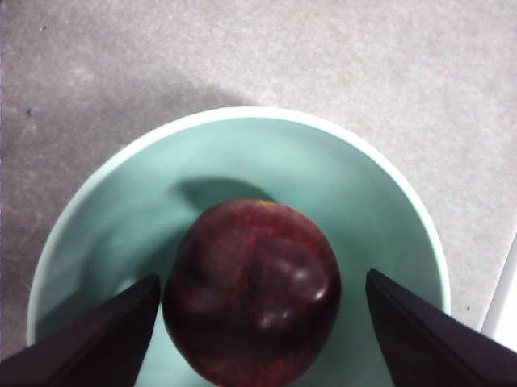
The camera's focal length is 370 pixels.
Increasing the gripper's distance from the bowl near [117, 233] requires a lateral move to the right.
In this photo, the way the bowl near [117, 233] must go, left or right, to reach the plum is right.
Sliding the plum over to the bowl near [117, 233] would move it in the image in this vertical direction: up.
